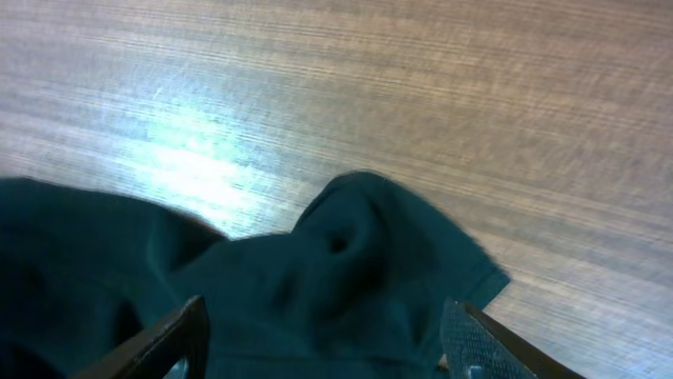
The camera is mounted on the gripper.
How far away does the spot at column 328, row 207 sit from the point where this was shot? It's roughly 0.158m from the lens.
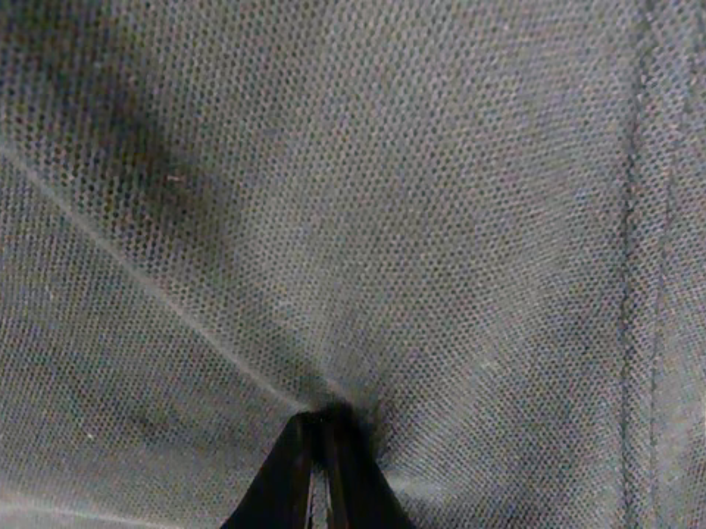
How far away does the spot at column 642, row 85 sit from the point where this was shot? It's roughly 0.064m from the lens.
